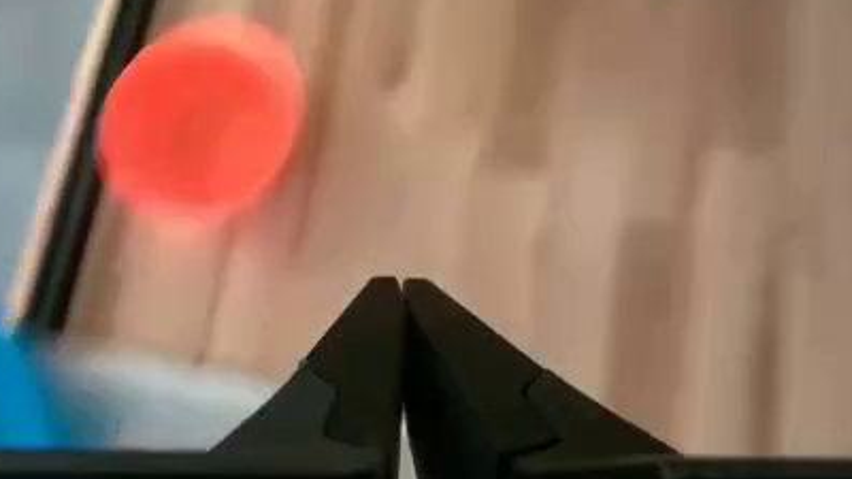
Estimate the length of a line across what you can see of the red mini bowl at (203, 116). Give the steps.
Actual span: about 11.6 cm
Opposite edges: (107, 99), (299, 131)
Span in pixels = sqrt((299 - 107)^2 + (131 - 99)^2) = 195 px
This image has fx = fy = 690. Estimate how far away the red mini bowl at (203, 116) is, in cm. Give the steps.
Depth = focal length * actual span / span in pixels = 690 * 11.6 / 195 = 41.0 cm
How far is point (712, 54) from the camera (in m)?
0.399
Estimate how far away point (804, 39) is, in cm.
39.1
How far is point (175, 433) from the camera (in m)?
0.400
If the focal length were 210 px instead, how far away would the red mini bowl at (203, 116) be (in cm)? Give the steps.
Depth = focal length * actual span / span in pixels = 210 * 11.6 / 195 = 12.5 cm
